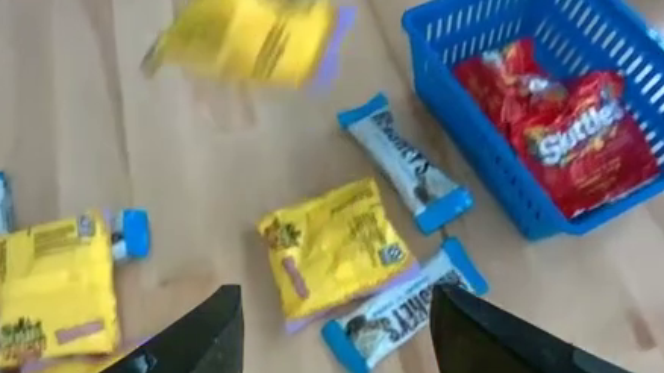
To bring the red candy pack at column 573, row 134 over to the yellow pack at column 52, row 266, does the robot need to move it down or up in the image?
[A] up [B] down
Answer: B
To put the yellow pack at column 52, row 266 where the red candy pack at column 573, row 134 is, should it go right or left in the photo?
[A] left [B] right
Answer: B
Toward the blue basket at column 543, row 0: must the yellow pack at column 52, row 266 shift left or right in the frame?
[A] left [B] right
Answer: B
